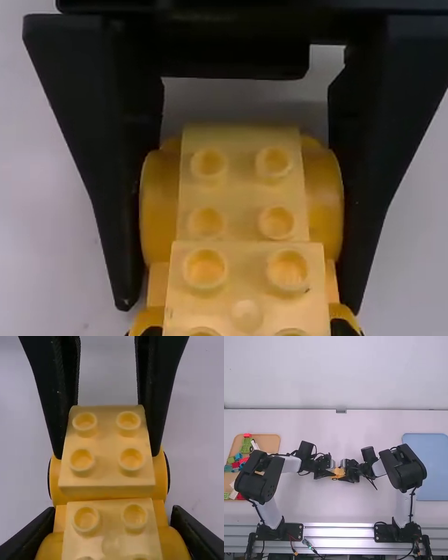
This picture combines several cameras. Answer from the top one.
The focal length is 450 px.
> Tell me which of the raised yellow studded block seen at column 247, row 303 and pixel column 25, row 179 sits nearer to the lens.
The raised yellow studded block seen at column 247, row 303.
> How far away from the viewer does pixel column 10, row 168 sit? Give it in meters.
0.165 m.
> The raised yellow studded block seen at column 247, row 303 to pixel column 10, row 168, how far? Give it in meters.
0.116 m.
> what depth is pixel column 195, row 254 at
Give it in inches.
3.6 in.
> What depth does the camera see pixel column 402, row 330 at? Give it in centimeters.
13.2 cm.
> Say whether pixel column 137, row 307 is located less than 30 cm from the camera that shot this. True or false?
True.
